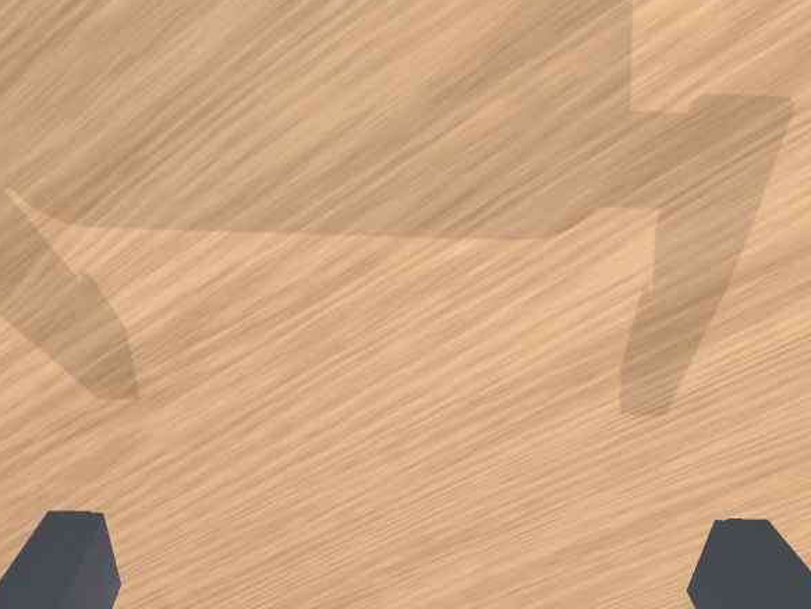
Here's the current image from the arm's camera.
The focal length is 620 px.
1. Is the closest approach of the TCP's axis to pixel <133, 89> within 0.036 meters?
A. No
B. Yes
A.
2. Is the closest approach of the TCP's axis to pixel <7, 101> within 0.05 meters?
A. No
B. Yes
A.
3. Is the closest approach of the TCP's axis to pixel <124, 308> within 0.03 meters?
A. No
B. Yes
A.
4. What's the along-axis gap between the gripper tips and pixel <124, 308>?
A. 0.012 meters
B. 0.017 meters
C. 0.036 meters
D. 0.025 meters
C.
